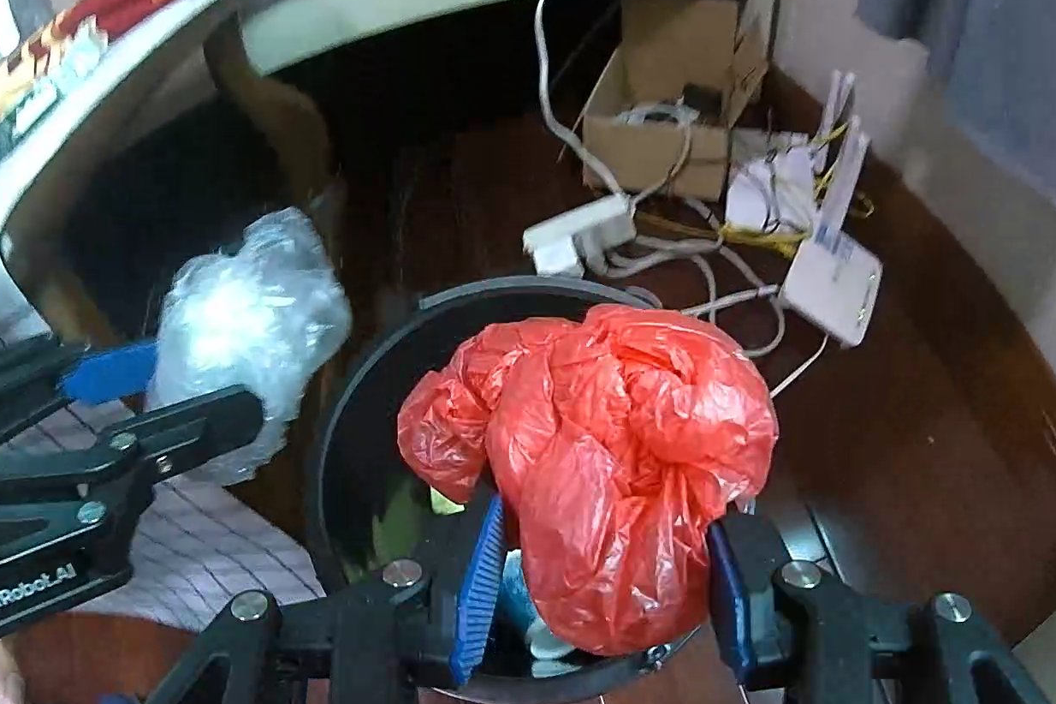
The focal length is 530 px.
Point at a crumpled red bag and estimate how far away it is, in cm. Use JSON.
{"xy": [609, 459], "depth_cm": 9.1}
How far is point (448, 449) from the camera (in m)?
0.125
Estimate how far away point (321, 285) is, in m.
0.161
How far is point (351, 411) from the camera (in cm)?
28.8
